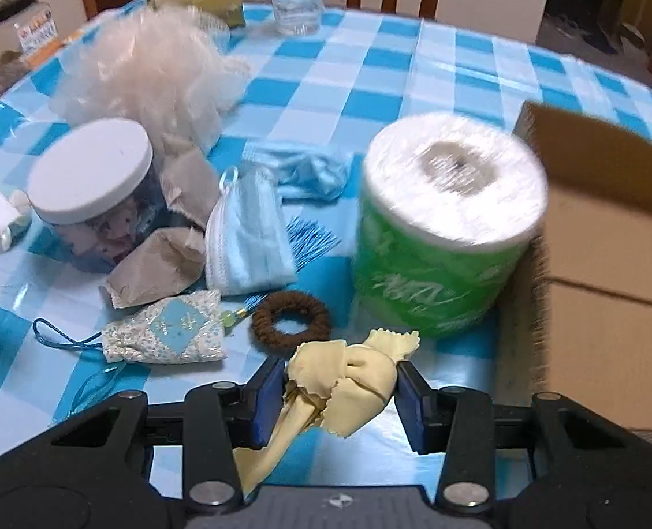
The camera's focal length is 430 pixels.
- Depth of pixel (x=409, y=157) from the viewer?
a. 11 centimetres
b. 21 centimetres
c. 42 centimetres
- b
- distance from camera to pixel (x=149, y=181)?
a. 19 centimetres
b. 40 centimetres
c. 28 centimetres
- c
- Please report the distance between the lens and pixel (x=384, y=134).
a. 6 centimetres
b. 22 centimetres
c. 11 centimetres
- b
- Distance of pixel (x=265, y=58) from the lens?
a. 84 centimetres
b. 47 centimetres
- b
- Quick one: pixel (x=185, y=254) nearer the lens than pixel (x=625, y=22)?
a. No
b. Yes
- b
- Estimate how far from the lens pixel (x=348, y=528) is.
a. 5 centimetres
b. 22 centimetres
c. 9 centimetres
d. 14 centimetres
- a
